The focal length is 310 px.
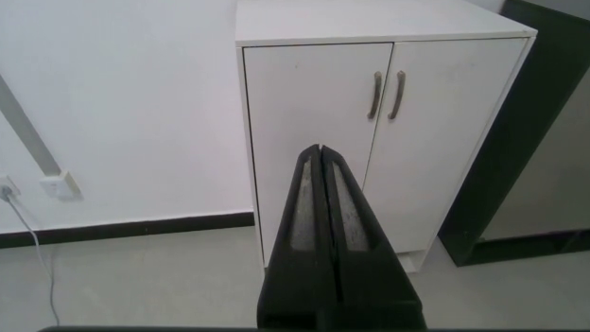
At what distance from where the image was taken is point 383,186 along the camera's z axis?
2.499 ft

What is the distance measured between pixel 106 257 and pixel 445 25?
1245 millimetres

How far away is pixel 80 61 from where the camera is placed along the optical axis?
751mm

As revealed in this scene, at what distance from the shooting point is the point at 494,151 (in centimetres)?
87.0

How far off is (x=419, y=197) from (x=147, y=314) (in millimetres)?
894

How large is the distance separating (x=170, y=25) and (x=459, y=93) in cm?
66.0

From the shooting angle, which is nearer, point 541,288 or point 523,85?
point 523,85

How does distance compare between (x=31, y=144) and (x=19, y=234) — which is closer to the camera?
(x=31, y=144)

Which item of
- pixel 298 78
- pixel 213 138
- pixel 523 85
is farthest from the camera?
pixel 213 138

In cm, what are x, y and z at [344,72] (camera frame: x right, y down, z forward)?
(8.7, -16.4, 54.6)

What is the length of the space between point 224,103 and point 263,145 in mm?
323

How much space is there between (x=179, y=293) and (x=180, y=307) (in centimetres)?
4.9

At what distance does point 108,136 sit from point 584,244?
1757mm

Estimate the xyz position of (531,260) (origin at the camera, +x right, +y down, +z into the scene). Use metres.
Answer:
(0.885, 0.354, 1.141)

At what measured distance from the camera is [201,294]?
101.3 centimetres

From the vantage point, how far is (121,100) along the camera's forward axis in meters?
0.829

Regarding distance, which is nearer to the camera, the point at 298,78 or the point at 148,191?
the point at 298,78

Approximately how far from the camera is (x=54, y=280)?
3.412 ft

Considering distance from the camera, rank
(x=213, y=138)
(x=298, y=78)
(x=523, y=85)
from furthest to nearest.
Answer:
(x=213, y=138) > (x=523, y=85) > (x=298, y=78)

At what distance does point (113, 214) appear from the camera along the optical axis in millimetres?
1094

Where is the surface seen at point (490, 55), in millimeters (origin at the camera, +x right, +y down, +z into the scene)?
(362, -205, 573)

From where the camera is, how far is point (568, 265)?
3.728 feet

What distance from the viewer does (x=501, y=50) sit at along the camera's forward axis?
0.569 metres
